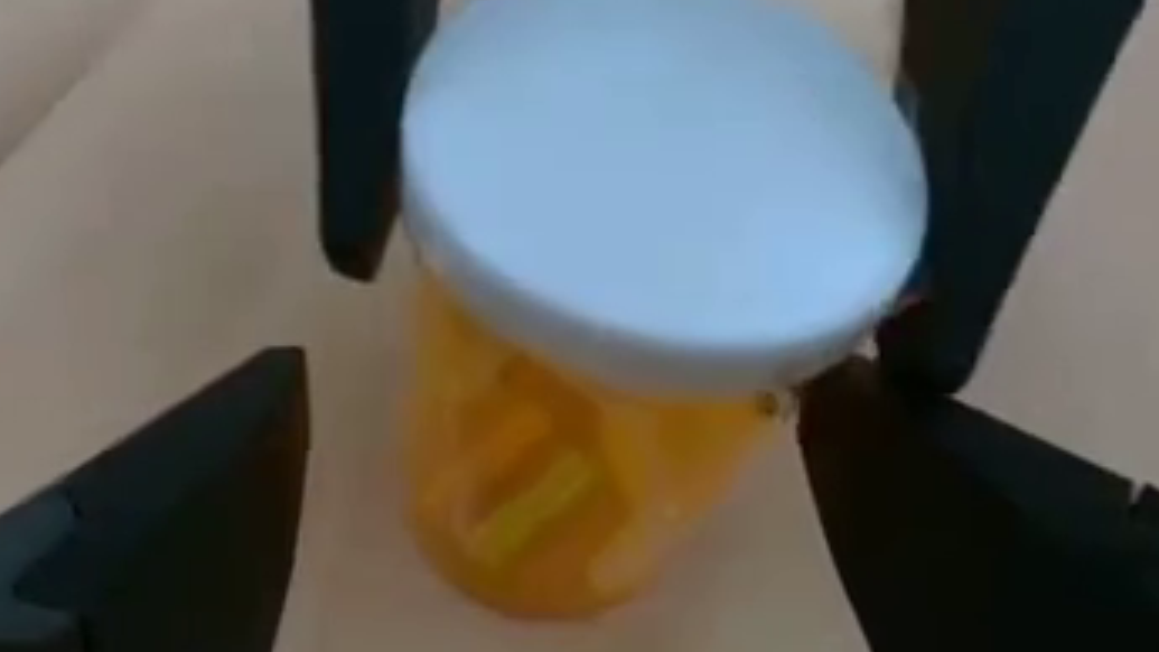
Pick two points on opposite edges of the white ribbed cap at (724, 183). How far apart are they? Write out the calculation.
Real span ≈ 4.5 cm
Edges: (405, 167), (922, 194)
Apparent span = √((922 - 405)² + (194 - 167)²) = 518 px
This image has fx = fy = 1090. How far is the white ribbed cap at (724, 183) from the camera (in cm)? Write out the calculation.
Distance = focal length × real span / apparent span = 1090 × 4.5 / 518 = 9.5 cm
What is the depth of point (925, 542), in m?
0.083
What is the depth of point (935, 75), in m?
0.107
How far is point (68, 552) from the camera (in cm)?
6.4
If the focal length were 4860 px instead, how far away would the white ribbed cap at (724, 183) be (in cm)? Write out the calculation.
Distance = focal length × real span / apparent span = 4860 × 4.5 / 518 = 42.2 cm
